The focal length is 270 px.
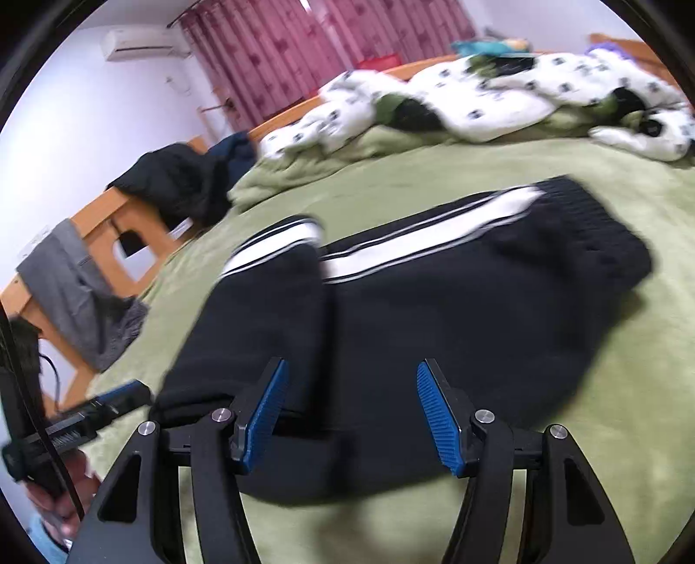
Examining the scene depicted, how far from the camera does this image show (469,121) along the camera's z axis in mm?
468

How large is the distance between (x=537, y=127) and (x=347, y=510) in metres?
0.74

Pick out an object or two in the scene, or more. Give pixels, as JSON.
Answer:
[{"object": "grey garment", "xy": [78, 295]}]

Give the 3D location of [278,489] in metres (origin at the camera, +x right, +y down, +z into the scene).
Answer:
(-0.048, 0.125, 0.135)

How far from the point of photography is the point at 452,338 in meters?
0.18

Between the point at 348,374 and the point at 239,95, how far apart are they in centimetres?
271.5

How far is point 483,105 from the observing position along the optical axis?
44.6 centimetres

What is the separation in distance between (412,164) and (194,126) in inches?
87.49

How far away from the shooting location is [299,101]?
1855 millimetres

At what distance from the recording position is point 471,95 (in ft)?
1.54

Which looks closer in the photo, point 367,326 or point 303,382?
point 303,382

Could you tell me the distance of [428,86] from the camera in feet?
1.77

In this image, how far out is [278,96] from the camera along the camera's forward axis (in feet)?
5.98

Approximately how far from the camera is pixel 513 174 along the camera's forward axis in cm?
34.8

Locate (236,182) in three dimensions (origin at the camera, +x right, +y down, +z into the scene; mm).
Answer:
(-476, -459, 951)

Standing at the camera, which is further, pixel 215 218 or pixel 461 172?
pixel 215 218

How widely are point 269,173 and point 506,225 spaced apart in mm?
758

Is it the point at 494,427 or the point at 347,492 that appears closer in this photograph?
the point at 494,427
